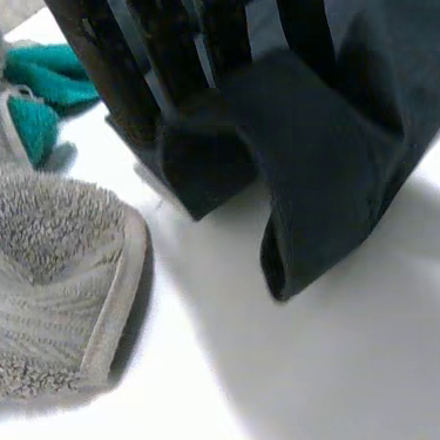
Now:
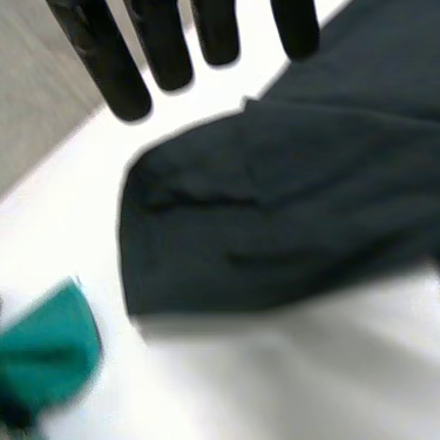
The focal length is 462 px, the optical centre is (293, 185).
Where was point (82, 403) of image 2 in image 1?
[93, 108]
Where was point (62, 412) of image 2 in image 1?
[75, 115]
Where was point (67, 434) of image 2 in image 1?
[75, 128]
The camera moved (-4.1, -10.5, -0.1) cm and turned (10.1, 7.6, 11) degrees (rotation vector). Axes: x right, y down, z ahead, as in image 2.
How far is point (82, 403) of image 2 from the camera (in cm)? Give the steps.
Same point in image 1: (93, 108)
Lens distortion: small
Corrected for the turn = (93, 108) rotated by (-10.1, -7.6, -11) degrees = (13, 235)
Disparity in y = 235 - 403 = -168 px
Pixels from centre = 235 - 185 = 50 px
Depth = (focal length · move down - pixels from centre · move ahead) / disparity = (462 · (-10.5) - 50 · (-0.1)) / (-168) = (-4851 - (-5)) / (-168) = -4846 / (-168) = 28.8 cm
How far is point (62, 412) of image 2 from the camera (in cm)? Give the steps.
Same point in image 1: (75, 115)
Lens distortion: small
Corrected for the turn = (75, 115) rotated by (-10.1, -7.6, -11) degrees = (-7, 246)
Disparity in y = 246 - 412 = -166 px
Pixels from centre = 246 - 185 = 61 px
Depth = (focal length · move down - pixels from centre · move ahead) / disparity = (462 · (-10.5) - 61 · (-0.1)) / (-166) = (-4851 - (-6.1)) / (-166) = -4844.9 / (-166) = 29.2 cm
